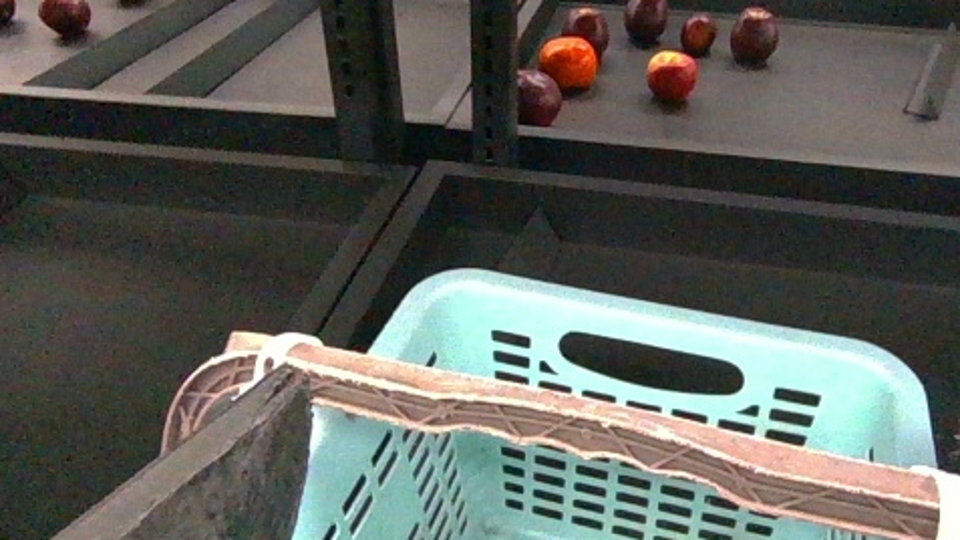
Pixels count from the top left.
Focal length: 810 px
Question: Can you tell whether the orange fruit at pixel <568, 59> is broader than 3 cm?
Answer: yes

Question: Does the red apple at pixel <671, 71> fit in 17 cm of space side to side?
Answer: yes

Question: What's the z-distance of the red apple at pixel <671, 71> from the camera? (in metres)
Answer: 1.208 m

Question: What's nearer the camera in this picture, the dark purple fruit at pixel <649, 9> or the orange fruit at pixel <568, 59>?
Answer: the orange fruit

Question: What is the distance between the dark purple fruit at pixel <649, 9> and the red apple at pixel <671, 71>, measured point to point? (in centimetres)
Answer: 26.9 cm

